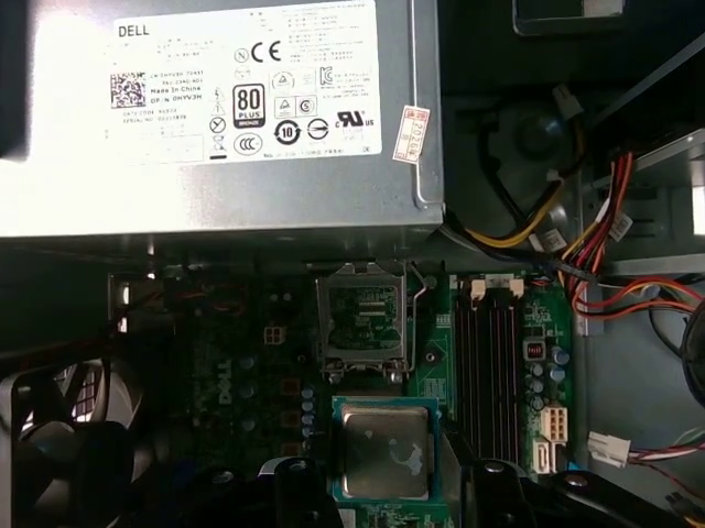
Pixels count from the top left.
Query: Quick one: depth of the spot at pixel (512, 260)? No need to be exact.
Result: 24 cm
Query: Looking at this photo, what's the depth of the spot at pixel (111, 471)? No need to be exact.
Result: 16 cm
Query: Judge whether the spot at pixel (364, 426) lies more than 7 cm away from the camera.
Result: Yes
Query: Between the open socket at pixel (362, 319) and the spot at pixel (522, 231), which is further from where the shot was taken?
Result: The open socket at pixel (362, 319)
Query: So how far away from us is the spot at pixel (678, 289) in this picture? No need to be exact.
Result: 22 cm
